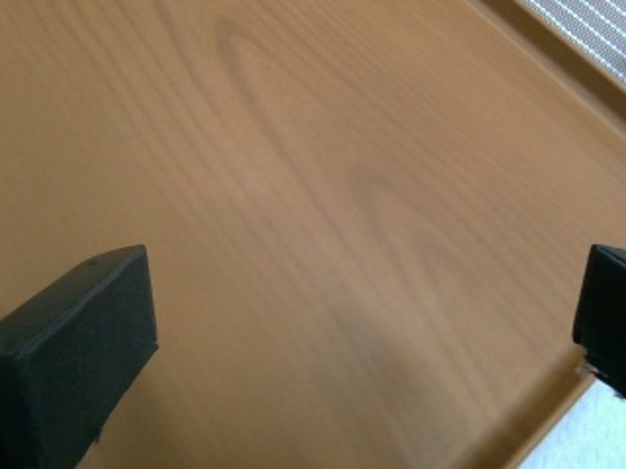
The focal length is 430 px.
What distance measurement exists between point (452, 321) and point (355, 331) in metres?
0.036

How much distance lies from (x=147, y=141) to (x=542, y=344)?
172mm

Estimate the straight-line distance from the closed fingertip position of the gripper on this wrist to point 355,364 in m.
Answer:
0.052

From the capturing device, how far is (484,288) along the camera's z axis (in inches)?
6.29

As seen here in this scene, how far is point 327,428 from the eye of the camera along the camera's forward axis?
139 millimetres

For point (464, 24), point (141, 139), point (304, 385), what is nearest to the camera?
point (304, 385)

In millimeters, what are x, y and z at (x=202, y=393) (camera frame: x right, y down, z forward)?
(-36, 53, 141)

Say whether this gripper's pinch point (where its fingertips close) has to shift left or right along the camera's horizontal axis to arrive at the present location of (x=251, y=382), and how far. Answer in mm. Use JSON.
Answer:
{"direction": "left", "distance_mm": 32}

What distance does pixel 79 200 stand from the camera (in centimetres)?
16.4

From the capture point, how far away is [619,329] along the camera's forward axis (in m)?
0.080

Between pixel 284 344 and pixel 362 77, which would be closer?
pixel 284 344

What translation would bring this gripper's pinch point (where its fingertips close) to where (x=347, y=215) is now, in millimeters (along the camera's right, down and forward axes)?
(2, -14, 56)

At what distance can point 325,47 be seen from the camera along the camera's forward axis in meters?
0.199

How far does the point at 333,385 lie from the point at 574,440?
3.37 inches

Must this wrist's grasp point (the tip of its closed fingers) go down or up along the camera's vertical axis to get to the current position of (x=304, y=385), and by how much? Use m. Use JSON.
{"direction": "down", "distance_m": 0.045}

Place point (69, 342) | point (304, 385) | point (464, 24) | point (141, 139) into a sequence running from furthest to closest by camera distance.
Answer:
point (464, 24) → point (141, 139) → point (304, 385) → point (69, 342)

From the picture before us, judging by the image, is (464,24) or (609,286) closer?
(609,286)

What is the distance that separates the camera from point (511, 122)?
0.620 feet

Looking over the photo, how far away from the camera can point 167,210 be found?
0.165 meters

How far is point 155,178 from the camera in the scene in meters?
0.170

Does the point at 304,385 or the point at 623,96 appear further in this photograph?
the point at 623,96

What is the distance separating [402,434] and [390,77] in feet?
0.491

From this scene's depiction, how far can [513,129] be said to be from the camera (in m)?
0.187

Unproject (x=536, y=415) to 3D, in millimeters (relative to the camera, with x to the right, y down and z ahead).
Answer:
(75, 61, 140)

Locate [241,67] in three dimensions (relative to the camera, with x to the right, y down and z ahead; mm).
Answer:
(-32, -75, 192)

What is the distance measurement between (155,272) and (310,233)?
5.8cm

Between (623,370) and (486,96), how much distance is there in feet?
0.482
